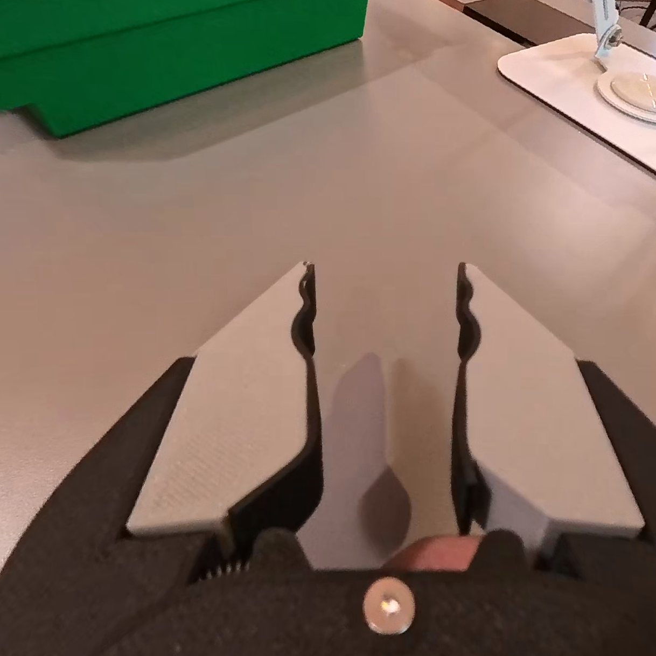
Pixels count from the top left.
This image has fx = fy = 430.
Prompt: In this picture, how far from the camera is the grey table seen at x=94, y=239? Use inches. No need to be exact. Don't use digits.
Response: ten inches

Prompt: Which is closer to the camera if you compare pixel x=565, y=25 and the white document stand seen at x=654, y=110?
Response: the white document stand seen at x=654, y=110

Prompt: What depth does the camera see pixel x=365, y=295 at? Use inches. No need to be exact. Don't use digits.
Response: nine inches

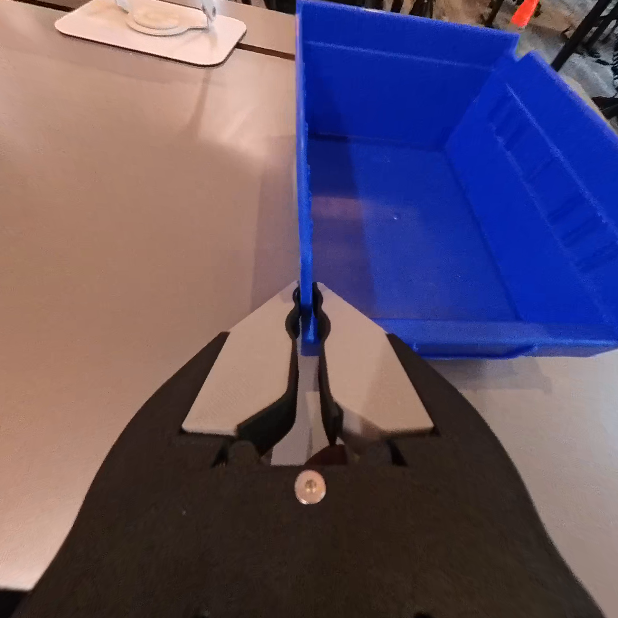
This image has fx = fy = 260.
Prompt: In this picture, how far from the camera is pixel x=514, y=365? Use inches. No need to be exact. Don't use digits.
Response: eight inches

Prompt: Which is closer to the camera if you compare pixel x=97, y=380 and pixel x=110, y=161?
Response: pixel x=97, y=380

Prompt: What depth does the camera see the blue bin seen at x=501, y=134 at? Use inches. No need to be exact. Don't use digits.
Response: ten inches

